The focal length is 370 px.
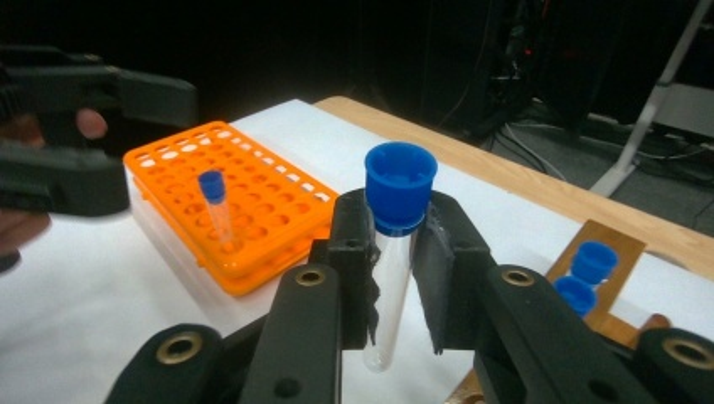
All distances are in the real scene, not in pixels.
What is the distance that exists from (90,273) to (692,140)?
2.24m

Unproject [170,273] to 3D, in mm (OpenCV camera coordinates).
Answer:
(-167, 65, 328)

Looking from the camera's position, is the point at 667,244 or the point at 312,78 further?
the point at 312,78

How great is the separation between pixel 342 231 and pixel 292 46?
141.8 centimetres

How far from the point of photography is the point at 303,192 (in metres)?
0.34

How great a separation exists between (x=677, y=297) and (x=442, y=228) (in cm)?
33.2

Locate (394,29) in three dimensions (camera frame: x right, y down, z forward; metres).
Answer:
(0.157, -0.700, 1.485)

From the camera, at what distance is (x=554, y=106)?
5.700ft

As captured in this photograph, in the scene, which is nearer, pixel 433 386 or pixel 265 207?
pixel 433 386

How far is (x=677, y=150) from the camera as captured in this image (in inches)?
64.12

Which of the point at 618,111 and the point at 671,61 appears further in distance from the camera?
the point at 618,111

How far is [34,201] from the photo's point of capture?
12.7 cm

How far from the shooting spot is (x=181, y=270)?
0.33m

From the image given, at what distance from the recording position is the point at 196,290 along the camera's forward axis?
31.3 centimetres

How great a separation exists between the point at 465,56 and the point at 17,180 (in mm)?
1518

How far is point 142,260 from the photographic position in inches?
13.43

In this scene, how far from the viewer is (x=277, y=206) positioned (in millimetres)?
327

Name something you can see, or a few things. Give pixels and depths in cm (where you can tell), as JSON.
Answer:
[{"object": "clear test tube", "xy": [388, 287]}, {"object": "blue cap", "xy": [401, 187]}, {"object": "orange rack", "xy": [261, 228], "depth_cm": 30.6}]
